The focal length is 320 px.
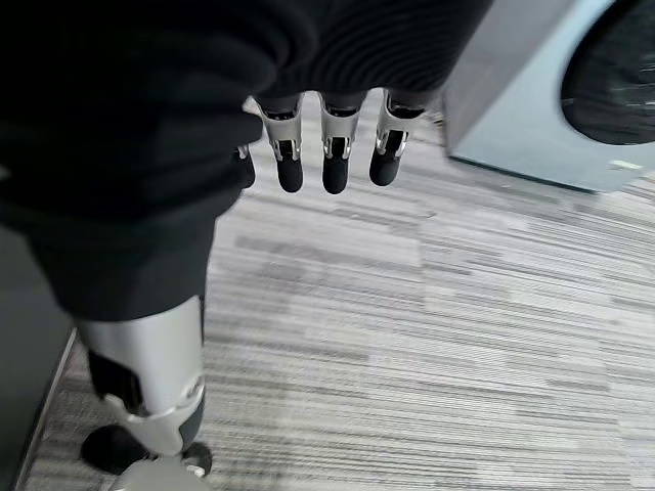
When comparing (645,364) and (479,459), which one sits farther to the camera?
(645,364)

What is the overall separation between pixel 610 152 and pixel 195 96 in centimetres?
108.3

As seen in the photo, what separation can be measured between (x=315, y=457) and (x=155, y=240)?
1.898 ft

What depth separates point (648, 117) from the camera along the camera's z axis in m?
0.676

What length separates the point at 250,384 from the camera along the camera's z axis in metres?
0.557

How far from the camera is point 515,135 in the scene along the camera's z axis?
31.12 inches

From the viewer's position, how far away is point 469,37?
83mm

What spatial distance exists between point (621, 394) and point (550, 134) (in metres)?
0.608

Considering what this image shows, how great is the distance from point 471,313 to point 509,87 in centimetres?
48.8

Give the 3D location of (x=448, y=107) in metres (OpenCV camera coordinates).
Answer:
(0.384, -0.431, 0.908)

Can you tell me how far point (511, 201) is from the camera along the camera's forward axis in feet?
2.840

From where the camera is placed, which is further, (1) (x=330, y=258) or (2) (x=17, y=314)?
(1) (x=330, y=258)

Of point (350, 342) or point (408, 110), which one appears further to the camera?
point (350, 342)

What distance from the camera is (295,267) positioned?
65.8cm

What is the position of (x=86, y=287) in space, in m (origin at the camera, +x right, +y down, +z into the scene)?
(-0.035, 0.004, 0.051)

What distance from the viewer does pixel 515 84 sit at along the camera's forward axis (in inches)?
26.62

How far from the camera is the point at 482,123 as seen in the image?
2.538 feet

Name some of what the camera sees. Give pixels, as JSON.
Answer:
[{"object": "floor", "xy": [462, 306]}]
